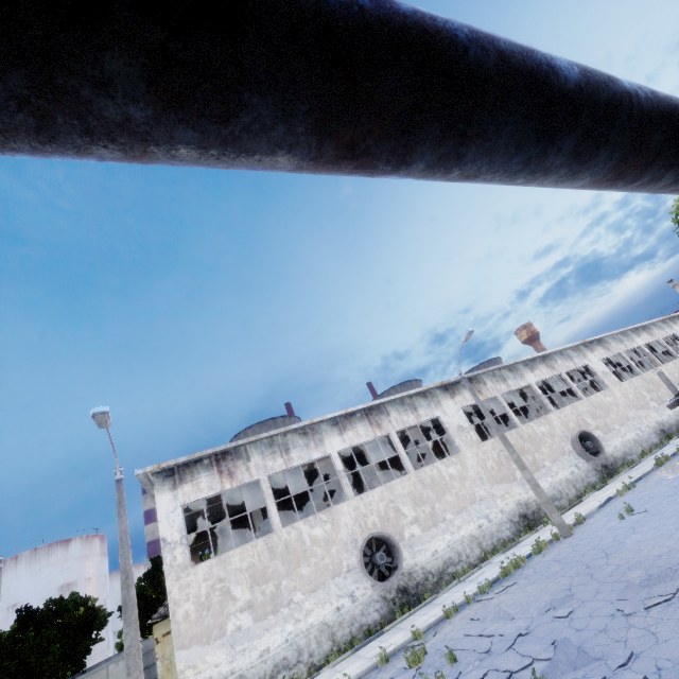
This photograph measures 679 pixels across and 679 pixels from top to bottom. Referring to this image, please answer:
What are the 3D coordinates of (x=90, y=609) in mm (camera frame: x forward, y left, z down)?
(30891, 22637, 24568)

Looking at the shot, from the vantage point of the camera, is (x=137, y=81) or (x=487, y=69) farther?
(x=487, y=69)

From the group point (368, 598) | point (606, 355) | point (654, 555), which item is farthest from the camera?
point (606, 355)

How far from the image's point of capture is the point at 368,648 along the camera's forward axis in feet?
44.4

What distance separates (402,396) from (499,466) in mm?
7506

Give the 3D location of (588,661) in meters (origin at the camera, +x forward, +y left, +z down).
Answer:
(6.66, -4.88, 6.32)

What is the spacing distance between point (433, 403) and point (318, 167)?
23553 mm

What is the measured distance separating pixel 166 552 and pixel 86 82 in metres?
18.3

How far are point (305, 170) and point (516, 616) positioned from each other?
13.6 metres

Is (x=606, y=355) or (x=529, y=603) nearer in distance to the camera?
(x=529, y=603)

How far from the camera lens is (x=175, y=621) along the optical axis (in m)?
13.4

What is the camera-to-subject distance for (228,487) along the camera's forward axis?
16797mm

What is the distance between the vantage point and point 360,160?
1.30 meters

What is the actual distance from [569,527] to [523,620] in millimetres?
7833

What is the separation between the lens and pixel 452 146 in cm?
139

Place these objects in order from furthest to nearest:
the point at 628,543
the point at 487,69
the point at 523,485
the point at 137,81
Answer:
the point at 523,485 > the point at 628,543 > the point at 487,69 > the point at 137,81

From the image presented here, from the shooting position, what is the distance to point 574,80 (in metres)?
1.53

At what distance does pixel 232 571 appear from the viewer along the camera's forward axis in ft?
48.8

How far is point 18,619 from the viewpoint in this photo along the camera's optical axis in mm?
28203

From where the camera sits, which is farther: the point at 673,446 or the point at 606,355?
the point at 606,355

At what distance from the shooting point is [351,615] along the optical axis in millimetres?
15086

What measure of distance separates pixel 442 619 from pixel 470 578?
4314 millimetres

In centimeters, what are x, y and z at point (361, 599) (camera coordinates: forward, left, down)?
(1554, -100, 1192)
